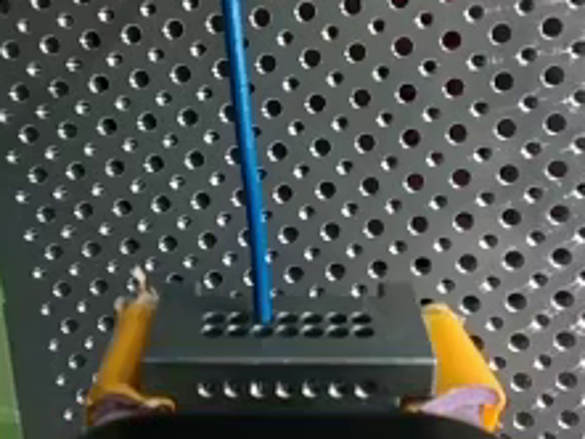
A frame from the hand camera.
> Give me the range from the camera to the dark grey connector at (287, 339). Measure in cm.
About 11.4 cm
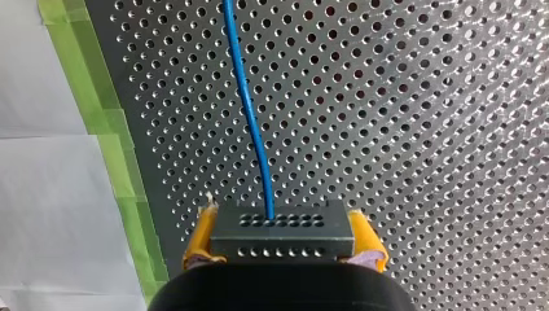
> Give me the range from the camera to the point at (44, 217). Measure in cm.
About 51.7 cm
